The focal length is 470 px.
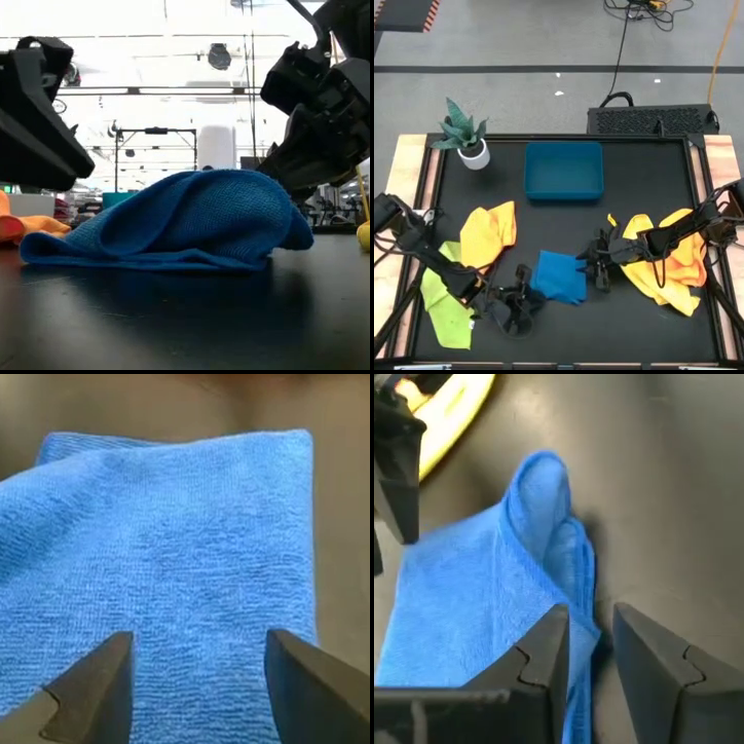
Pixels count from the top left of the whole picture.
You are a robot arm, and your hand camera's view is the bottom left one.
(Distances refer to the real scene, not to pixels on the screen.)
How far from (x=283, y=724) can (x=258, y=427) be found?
0.163 meters

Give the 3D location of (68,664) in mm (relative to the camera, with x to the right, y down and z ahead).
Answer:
(-37, 33, 143)

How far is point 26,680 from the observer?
0.140 metres

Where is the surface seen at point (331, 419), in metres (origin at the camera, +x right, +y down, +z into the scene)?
(0.068, -0.065, 0.222)

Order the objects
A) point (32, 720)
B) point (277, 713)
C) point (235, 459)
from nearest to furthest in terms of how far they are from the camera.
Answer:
point (32, 720) → point (277, 713) → point (235, 459)

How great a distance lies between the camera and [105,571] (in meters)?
0.166

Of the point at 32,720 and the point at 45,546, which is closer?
the point at 32,720

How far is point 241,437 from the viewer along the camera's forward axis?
0.685 feet

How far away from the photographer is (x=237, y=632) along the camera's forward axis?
0.485 feet

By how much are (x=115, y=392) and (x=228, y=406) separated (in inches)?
2.64

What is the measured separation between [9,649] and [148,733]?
0.053m

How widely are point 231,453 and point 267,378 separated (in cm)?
7.1

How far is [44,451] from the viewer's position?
223 millimetres

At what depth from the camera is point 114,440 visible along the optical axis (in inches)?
9.01

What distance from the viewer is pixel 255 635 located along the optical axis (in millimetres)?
147

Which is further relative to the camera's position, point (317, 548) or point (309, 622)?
point (317, 548)

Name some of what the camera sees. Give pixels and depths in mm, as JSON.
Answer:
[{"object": "blue cloth", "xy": [194, 596], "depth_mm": 158}]

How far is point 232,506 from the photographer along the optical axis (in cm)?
18.3
